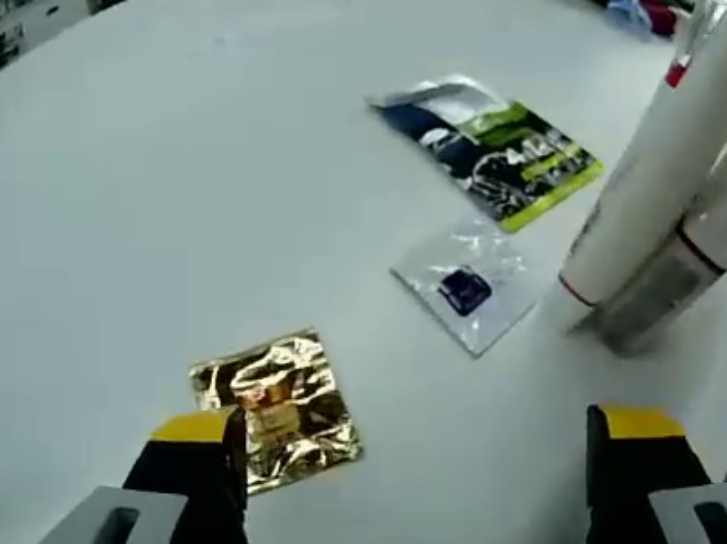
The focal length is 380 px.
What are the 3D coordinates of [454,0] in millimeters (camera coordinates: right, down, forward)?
(133, -424, 477)

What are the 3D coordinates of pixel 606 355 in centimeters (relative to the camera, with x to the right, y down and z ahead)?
(12.3, 4.5, 16.5)

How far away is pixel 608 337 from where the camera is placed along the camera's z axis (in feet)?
0.535

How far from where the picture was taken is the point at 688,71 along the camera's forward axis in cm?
6.4

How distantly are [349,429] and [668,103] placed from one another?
0.164 metres

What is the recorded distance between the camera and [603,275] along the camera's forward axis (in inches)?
5.13

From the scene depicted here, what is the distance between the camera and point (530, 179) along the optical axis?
0.762 feet

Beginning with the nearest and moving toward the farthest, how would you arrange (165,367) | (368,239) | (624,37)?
(165,367) < (368,239) < (624,37)

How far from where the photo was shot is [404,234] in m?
0.207

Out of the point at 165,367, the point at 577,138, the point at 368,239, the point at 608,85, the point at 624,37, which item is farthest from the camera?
the point at 624,37

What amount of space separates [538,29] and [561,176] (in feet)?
1.177

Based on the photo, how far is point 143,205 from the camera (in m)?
0.220

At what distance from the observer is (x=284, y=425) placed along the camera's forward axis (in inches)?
5.92

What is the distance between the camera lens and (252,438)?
14.7cm

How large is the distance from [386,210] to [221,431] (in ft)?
0.512

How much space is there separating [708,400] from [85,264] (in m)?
0.379

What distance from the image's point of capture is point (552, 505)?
12.7 cm

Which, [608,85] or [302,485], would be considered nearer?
[302,485]

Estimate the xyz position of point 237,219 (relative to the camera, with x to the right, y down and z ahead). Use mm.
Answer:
(-73, -29, 212)

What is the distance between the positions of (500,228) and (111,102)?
38.2 cm

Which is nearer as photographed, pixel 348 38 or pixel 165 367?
pixel 165 367

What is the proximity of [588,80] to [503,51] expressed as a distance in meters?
0.106
